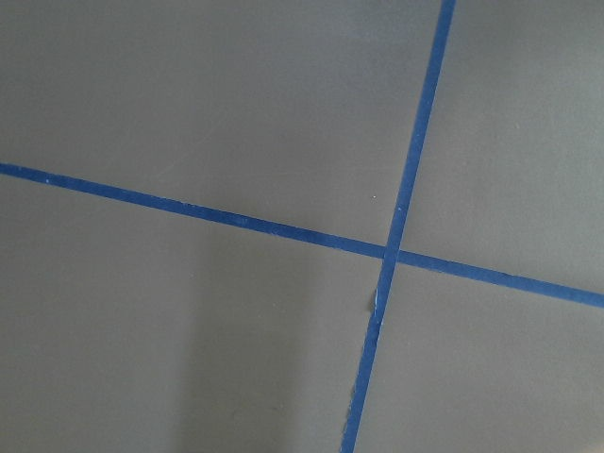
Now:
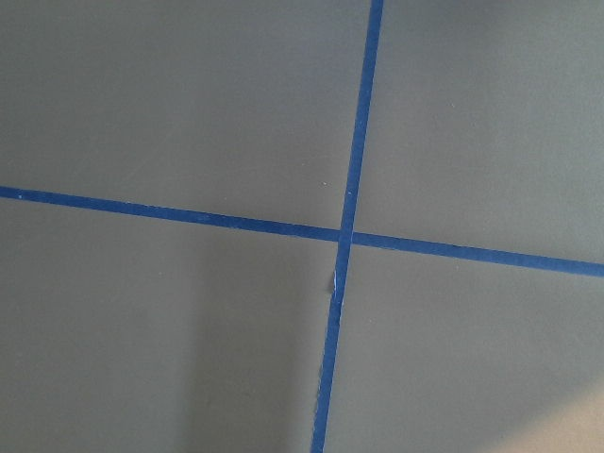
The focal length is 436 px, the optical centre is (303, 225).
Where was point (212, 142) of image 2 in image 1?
[258, 141]
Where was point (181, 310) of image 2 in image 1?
[211, 316]
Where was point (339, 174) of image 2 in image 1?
[390, 187]
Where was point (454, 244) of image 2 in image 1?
[504, 273]
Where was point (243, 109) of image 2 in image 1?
[293, 109]
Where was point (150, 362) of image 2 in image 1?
[174, 367]
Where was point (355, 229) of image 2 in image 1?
[402, 248]
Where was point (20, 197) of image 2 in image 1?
[47, 182]
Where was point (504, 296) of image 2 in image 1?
[551, 331]
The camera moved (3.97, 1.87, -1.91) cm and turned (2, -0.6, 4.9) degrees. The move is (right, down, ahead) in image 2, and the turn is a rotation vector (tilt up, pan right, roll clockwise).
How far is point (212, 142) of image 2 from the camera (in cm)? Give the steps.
Match in image 1: (258, 141)
Lens distortion: small
Corrected for the turn = (258, 141) rotated by (-2, 0.6, -4.9) degrees = (257, 161)
Parallax in x = 257 - 212 = 45 px
Pixels from centre = 257 - 303 = -46 px
Depth = (focal length × move right - pixels from centre × move ahead) / parallax = (436 × 3.97 - (-46) × (-1.91)) / 45 = (1730.92 - 87.86) / 45 = 1643.06 / 45 = 36.5 cm
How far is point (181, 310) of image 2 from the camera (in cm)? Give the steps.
Match in image 1: (211, 316)
Lens distortion: small
Corrected for the turn = (211, 316) rotated by (-2, 0.6, -4.9) degrees = (224, 339)
Parallax in x = 224 - 181 = 43 px
Pixels from centre = 224 - 303 = -79 px
Depth = (focal length × move right - pixels from centre × move ahead) / parallax = (436 × 3.97 - (-79) × (-1.91)) / 43 = (1730.92 - 150.89) / 43 = 1580.03 / 43 = 36.7 cm
